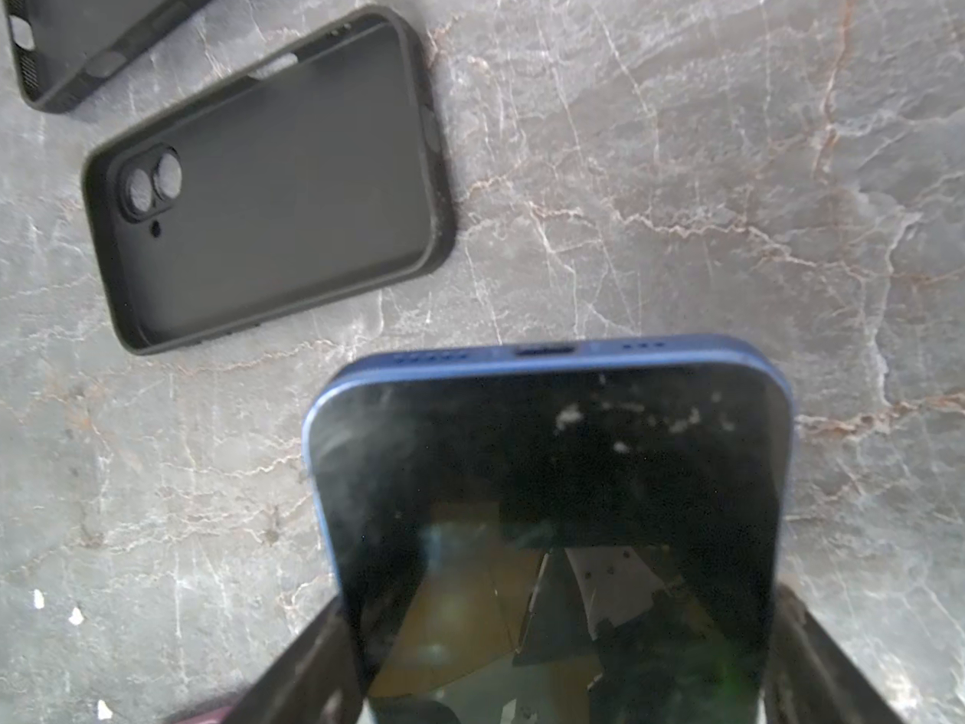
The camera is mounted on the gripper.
How wide does the hand have to open to take the dark phone case at pixel (307, 216) (millimeters)? Just the number.

78

Tell me how far into the scene the dark phone case at pixel (307, 216) sits, measured from the camera. In millimeters, please. Just the number.

172

